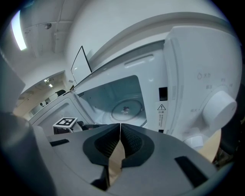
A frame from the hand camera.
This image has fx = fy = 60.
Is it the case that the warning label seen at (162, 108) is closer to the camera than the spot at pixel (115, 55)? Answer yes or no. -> Yes.
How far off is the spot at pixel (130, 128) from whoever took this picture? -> About 8.2 cm.
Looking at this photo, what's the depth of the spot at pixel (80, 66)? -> About 100.4 cm.
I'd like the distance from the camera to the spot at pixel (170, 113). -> About 8.1 cm.
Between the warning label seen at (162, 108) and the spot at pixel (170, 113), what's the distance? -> About 2.0 cm.
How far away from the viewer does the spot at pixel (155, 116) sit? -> About 9.9 cm.
